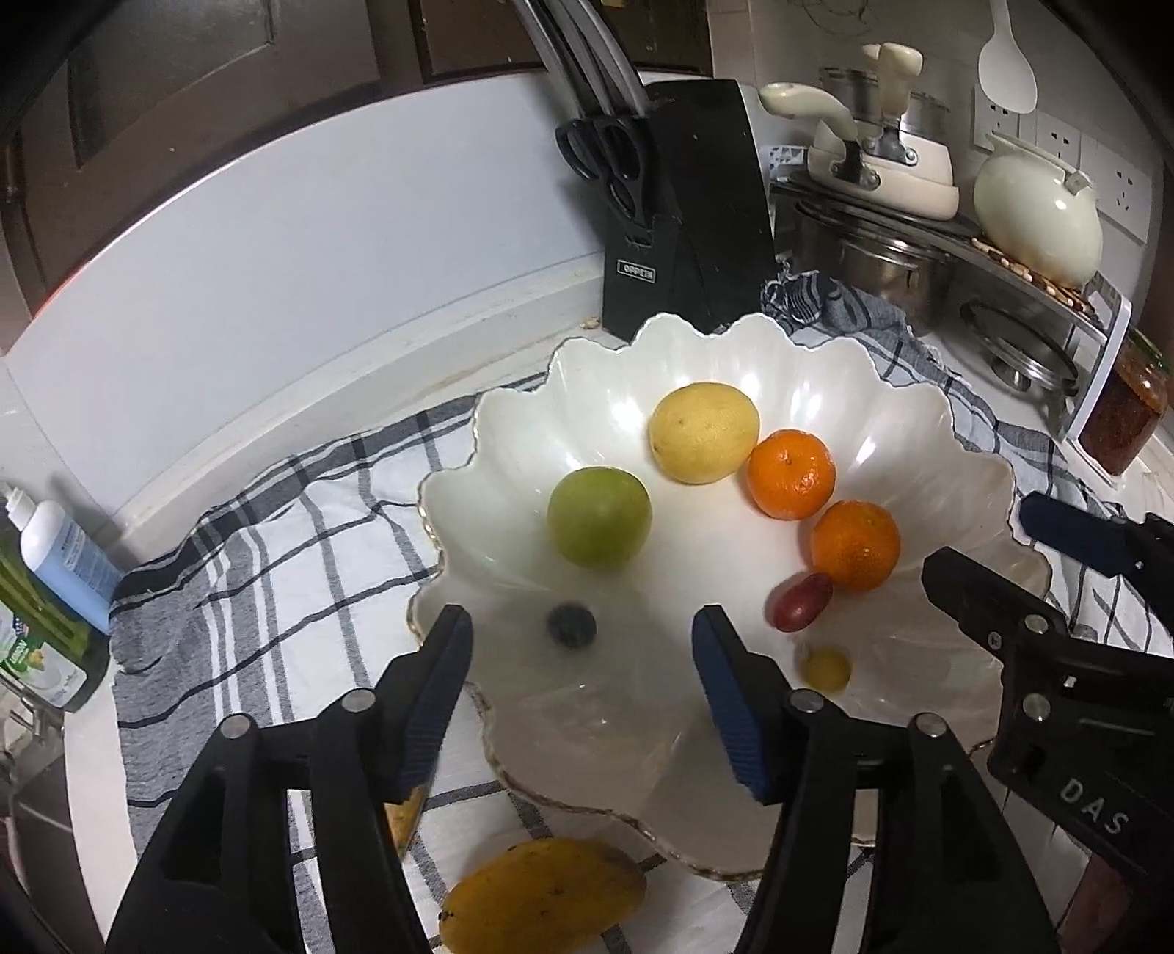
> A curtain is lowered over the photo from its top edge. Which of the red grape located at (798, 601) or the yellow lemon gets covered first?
the yellow lemon
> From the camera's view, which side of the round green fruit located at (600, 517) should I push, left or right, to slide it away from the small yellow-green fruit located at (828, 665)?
right
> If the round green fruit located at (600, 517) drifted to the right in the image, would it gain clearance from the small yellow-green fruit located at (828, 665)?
no
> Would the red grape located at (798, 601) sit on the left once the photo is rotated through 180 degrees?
yes
